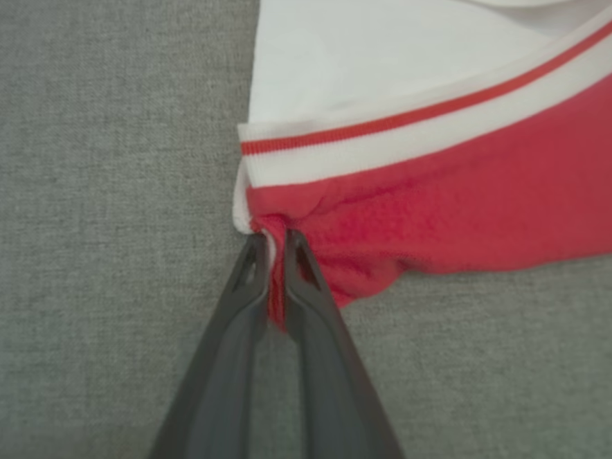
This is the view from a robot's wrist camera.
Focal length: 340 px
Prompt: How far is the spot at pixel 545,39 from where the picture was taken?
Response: From the lens, the spot at pixel 545,39 is about 0.122 m away.

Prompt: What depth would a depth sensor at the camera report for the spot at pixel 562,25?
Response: From the viewpoint of this photo, the spot at pixel 562,25 is 0.124 m away.

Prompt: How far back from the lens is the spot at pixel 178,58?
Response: The spot at pixel 178,58 appears at a camera distance of 0.110 m.

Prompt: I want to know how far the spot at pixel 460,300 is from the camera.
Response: The spot at pixel 460,300 appears at a camera distance of 0.104 m.

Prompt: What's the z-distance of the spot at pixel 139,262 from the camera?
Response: The camera is separated from the spot at pixel 139,262 by 0.095 m.

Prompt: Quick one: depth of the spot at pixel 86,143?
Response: In this image, the depth of the spot at pixel 86,143 is roughly 0.100 m.

